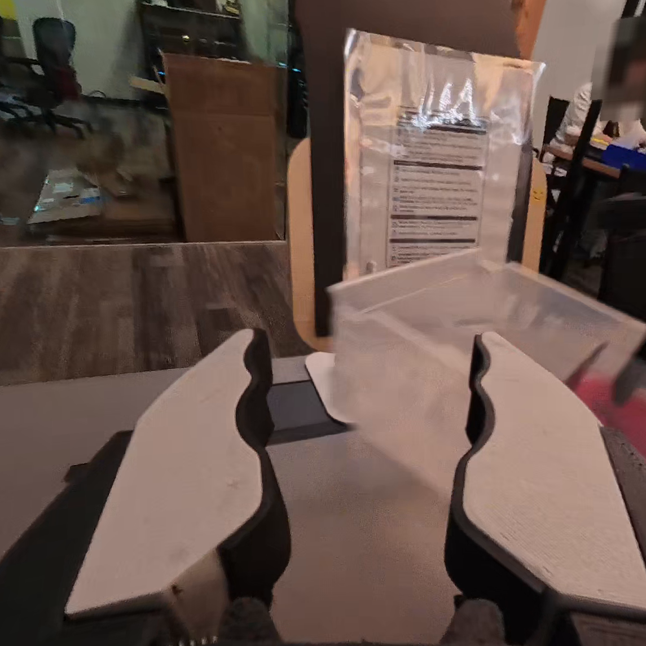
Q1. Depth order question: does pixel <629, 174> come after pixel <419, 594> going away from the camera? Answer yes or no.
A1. yes

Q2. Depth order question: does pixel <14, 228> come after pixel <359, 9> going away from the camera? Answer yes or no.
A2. yes

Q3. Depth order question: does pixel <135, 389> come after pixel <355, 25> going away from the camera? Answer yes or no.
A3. yes

